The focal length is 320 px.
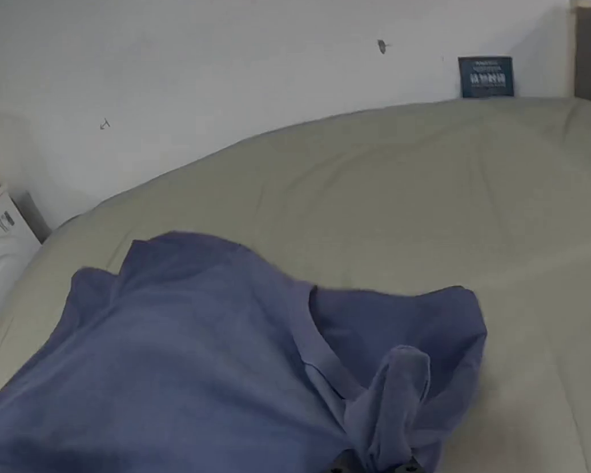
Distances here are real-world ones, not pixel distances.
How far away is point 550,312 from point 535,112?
58.6cm

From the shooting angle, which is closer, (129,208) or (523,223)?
(523,223)

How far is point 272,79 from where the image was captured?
973mm

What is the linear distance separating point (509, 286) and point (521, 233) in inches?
3.22

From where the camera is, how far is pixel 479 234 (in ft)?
0.99

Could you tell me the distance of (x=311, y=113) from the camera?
1.02 metres

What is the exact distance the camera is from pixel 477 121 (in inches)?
22.83

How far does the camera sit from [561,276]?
220mm

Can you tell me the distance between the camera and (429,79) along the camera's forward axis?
0.92 m

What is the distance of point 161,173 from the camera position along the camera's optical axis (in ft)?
3.80

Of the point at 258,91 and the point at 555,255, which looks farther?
the point at 258,91

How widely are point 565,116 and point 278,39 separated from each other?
79.6cm

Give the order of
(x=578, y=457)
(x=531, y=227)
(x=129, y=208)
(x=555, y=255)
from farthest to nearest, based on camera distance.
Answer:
(x=129, y=208), (x=531, y=227), (x=555, y=255), (x=578, y=457)

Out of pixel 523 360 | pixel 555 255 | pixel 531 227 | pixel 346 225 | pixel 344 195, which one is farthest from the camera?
pixel 344 195

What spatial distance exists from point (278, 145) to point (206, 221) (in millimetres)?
345

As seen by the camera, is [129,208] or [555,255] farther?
[129,208]

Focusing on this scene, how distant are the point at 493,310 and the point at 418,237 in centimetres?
12.4

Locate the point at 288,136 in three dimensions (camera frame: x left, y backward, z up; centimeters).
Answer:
(2.9, -88.8, 27.6)

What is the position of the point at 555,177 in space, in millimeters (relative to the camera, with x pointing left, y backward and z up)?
(-335, -339, 102)

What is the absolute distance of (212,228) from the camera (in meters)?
0.52

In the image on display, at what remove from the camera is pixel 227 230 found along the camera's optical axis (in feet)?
1.63

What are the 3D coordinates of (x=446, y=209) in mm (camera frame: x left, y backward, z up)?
(-174, -354, 38)

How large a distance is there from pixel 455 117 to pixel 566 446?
666 mm
